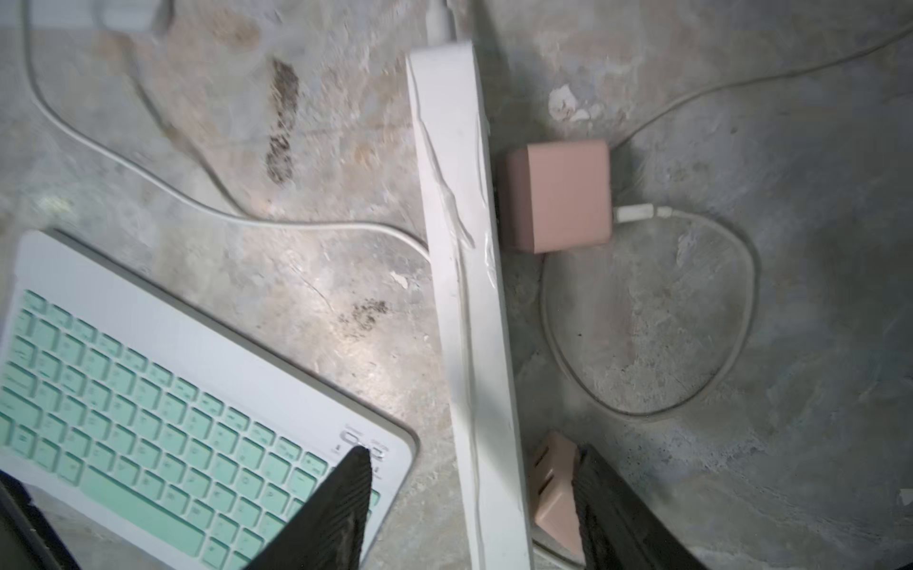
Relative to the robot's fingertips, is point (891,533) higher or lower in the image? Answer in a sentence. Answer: In the image, point (891,533) appears lower than the robot's fingertips.
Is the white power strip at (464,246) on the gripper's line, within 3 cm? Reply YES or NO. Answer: NO
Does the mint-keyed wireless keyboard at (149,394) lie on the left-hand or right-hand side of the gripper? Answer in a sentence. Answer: To line up with the mint-keyed wireless keyboard at (149,394), the gripper must shift left.
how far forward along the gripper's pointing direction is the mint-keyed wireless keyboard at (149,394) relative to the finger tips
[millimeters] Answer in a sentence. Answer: The forward offset of the mint-keyed wireless keyboard at (149,394) from the gripper's fingertips along the tool axis is 80 mm.
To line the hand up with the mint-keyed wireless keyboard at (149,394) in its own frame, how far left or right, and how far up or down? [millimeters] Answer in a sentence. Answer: The alignment correction needed for the mint-keyed wireless keyboard at (149,394) in the gripper frame is 192 mm left and 55 mm down.
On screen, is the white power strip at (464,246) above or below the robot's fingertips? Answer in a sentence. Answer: The white power strip at (464,246) appears above the robot's fingertips in the image.
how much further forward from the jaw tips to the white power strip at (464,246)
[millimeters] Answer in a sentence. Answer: Along where the gripper points, the separation between its tips and the white power strip at (464,246) is 60 mm.
